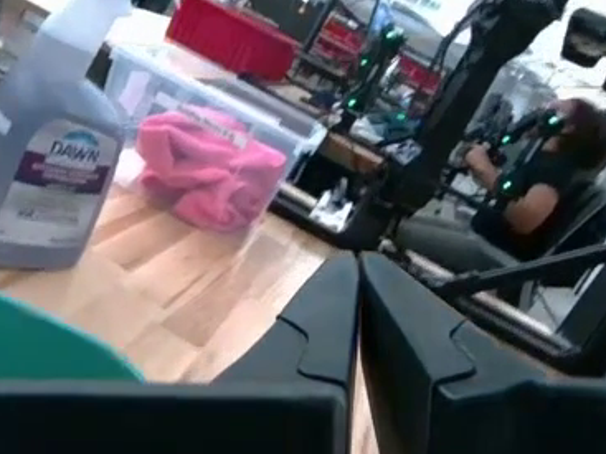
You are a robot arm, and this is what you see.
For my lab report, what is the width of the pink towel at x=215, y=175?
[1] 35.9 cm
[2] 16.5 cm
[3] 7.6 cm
2
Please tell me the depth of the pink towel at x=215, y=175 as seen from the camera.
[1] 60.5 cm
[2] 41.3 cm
1
